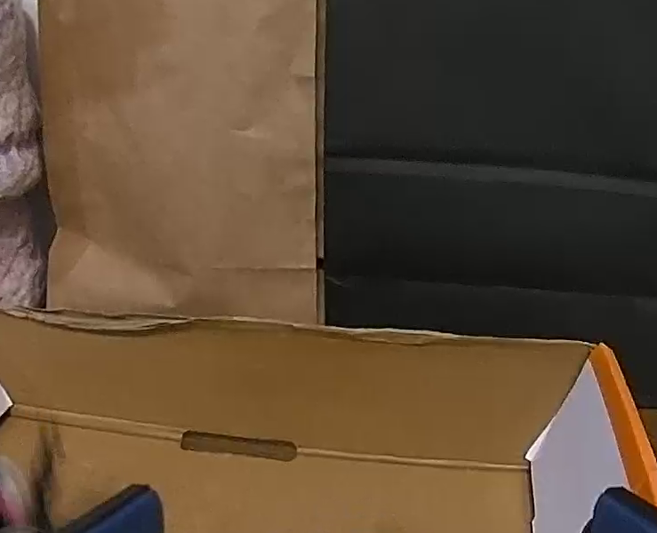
Seen from the camera, the spot at <380, 227> lies at a depth of 0.342 meters.
In camera coordinates, the spot at <304, 361> has a depth of 0.293 meters.
Straight-line distance, the spot at <261, 478> to the spot at <15, 220>: 0.281 meters.
The photo places the spot at <54, 170> at a depth of 0.443 meters.
As for the spot at <299, 515> and the spot at <15, 220>, the farther away is the spot at <15, 220>.
Along the camera's viewing axis, the spot at <261, 478> is 0.296 meters out.
Looking through the camera, the spot at <173, 204> is about 0.402 meters away.
